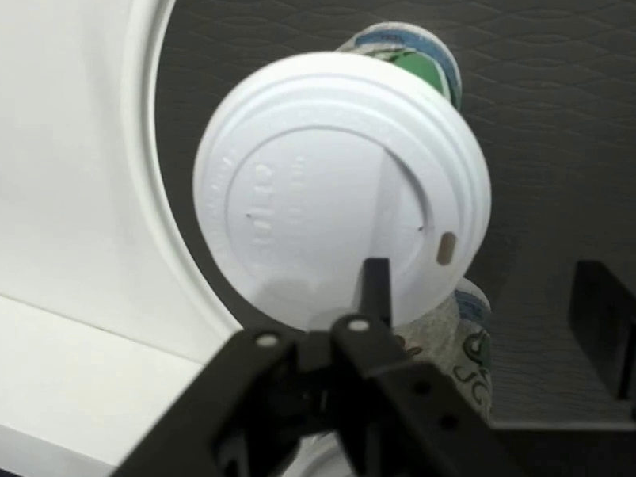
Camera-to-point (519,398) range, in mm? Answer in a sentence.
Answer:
The distance from the camera to point (519,398) is 380 mm.
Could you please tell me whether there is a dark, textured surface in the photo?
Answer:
Yes, there is a dark, textured surface in the photo.
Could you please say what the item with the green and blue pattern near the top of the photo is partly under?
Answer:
It is partly under the round white lid, as seen from the camera.
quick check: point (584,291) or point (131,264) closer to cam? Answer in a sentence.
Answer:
Point (584,291) and point (131,264) differ in depth, and the closer of them is point (584,291).
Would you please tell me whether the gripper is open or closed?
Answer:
It is open.
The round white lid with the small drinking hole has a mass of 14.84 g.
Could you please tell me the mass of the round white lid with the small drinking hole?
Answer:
The mass of the lid is 14.84 g.
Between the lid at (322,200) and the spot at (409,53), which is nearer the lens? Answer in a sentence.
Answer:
Between the spot at (409,53) and the lid at (322,200), the one closer to the camera is the lid.
